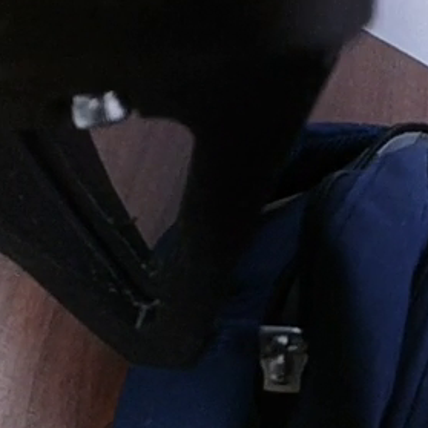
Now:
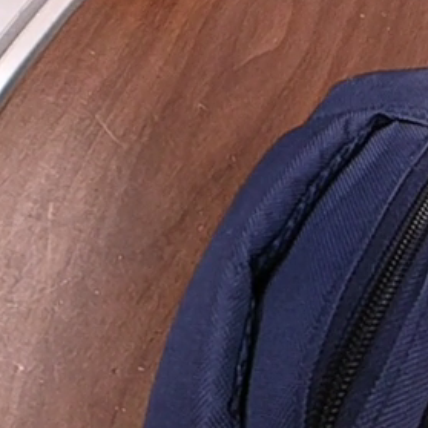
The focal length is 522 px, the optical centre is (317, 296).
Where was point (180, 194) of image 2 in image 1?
out of view
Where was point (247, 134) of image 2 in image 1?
out of view
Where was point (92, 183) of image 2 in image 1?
out of view
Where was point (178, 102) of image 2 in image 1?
out of view
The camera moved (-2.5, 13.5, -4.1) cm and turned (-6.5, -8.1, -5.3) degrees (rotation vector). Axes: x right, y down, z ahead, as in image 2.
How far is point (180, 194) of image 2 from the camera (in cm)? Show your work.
In image 1: out of view, so can't triangulate
Estimated depth: about 20.0 cm
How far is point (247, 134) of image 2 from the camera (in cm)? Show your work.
In image 1: out of view, so can't triangulate
Estimated depth: about 21.8 cm
